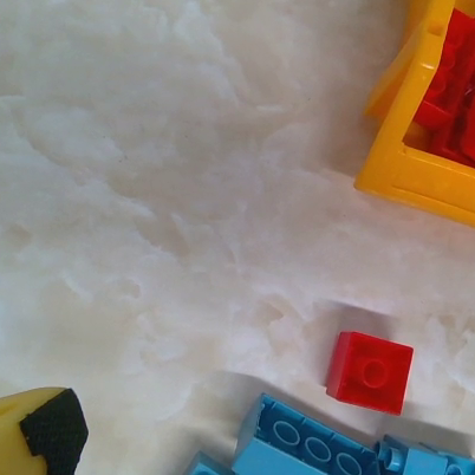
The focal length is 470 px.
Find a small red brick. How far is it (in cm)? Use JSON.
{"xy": [371, 371], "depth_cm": 21.5}
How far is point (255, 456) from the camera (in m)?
0.187
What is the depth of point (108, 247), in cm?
21.8
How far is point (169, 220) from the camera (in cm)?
22.7
